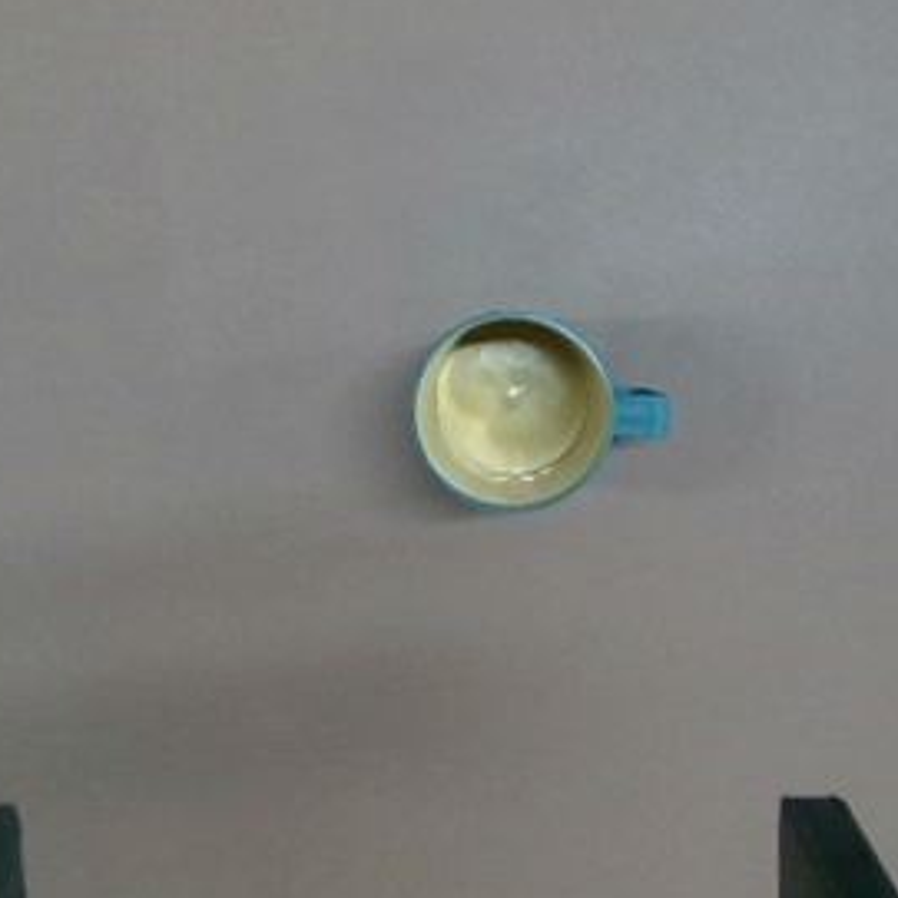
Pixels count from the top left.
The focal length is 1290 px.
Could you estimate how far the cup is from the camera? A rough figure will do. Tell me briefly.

Roughly 610 mm.

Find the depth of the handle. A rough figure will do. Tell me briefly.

Approximately 581 mm.

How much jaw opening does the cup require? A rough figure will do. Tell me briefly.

92 mm or so.

